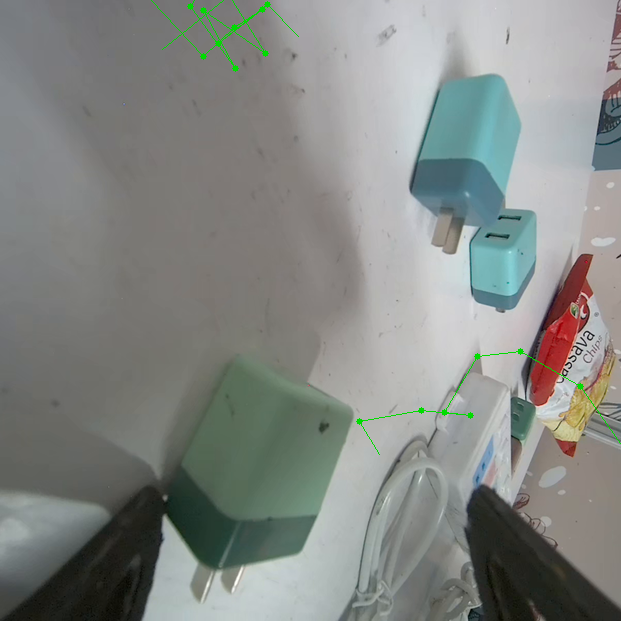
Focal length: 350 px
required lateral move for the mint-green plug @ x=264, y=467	left
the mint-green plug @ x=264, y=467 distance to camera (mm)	87
